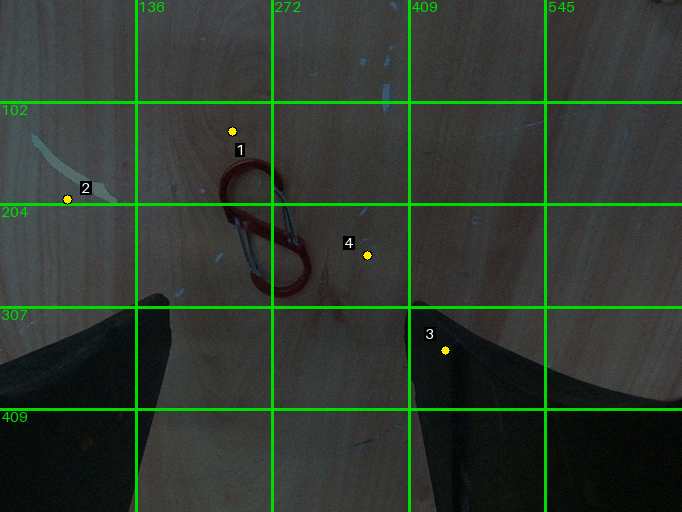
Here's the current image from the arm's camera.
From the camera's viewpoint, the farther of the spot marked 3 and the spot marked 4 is the spot marked 4.
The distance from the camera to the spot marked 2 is 5.9 inches.
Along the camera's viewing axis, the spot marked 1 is 5.8 inches out.
